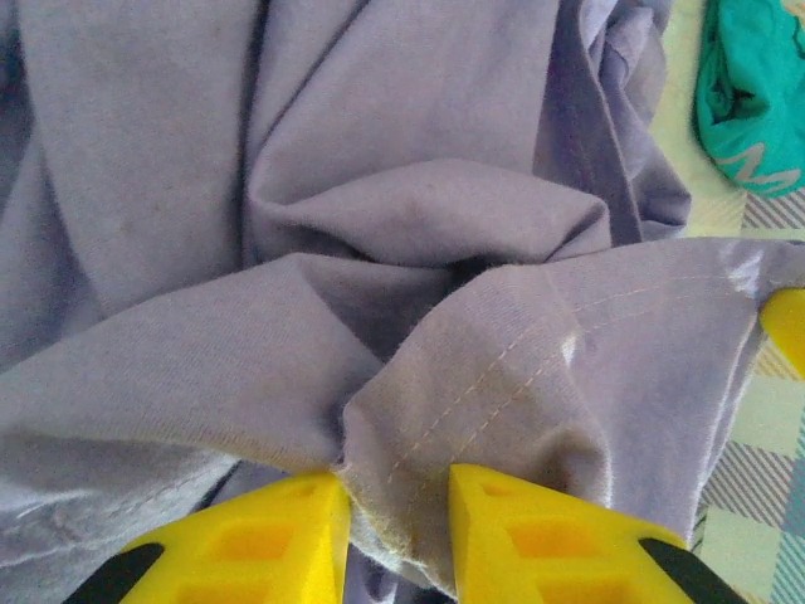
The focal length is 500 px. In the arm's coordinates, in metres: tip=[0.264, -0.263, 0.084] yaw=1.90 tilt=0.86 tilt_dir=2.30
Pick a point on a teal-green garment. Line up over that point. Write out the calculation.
Teal-green garment: at (750, 88)
Spot straight below the gripper: (399, 490)
Gap right in the picture ≈ 0.376 m
Gap up in the picture ≈ 0.143 m
Picture right, in the arm's axes = (cos(yaw), sin(yaw)) = (cos(1.90), sin(1.90)) = (-0.323, 0.946)
Picture up, in the arm's axes = (-sin(yaw), cos(yaw)) = (-0.946, -0.323)
Move = gap right × picture right + gap up × picture up = 0.376 × (-0.323, 0.946) + 0.143 × (-0.946, -0.323) = (-0.257, 0.310) m
New position = tip + move = (0.264, -0.263) + (-0.257, 0.310) = (0.007, 0.047) m
Length of the move = √((-0.257)² + 0.310²) = 0.403 m
Already lined up (within 0.02 m)? 0.403 ≥ 0.02, so no
